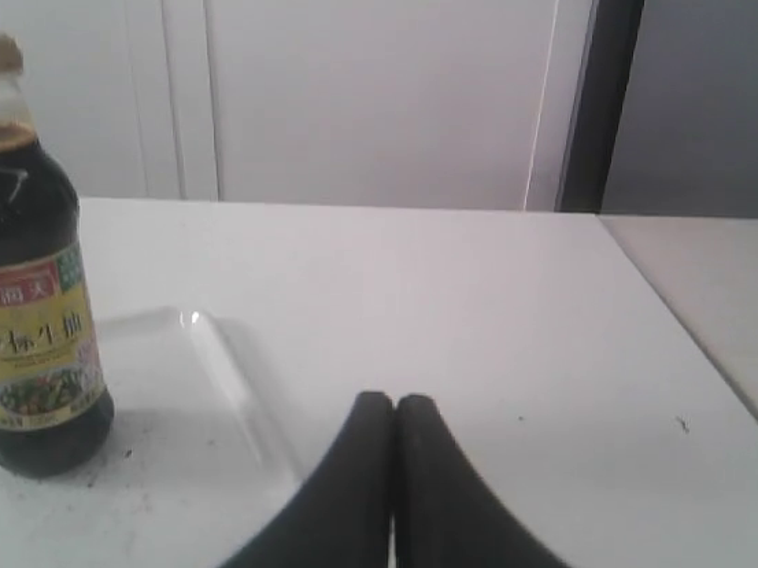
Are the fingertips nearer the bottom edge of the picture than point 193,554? no
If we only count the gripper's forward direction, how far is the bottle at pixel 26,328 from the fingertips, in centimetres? 20.4
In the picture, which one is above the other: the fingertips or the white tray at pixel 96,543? the fingertips
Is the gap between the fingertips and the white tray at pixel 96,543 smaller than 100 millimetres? no
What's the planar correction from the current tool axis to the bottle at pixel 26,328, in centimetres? left by 17.8, down by 7.5
